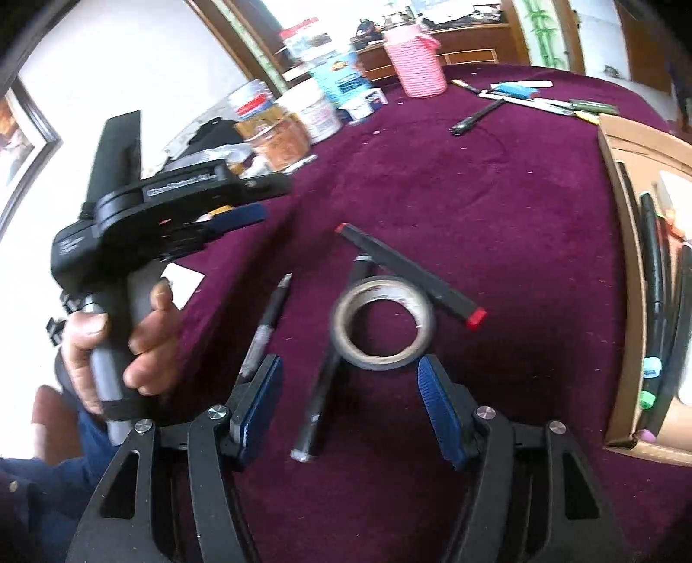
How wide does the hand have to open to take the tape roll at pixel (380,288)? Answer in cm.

roughly 6.2 centimeters

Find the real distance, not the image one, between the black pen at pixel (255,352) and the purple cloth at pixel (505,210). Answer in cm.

~22.7 centimeters

